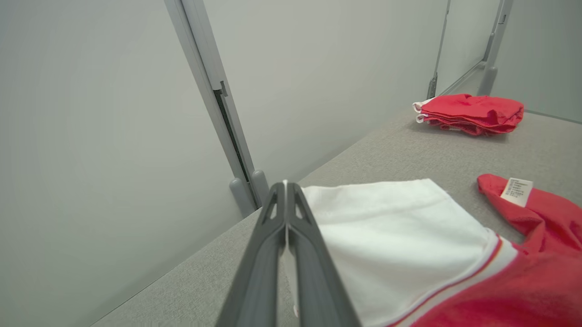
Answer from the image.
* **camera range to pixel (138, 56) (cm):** 38.8
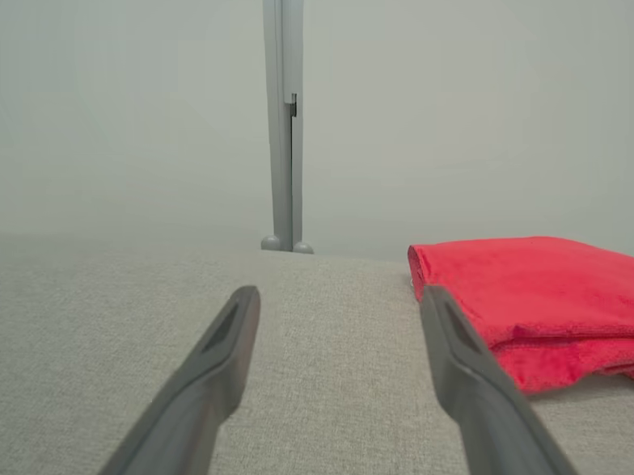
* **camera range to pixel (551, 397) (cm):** 24.7
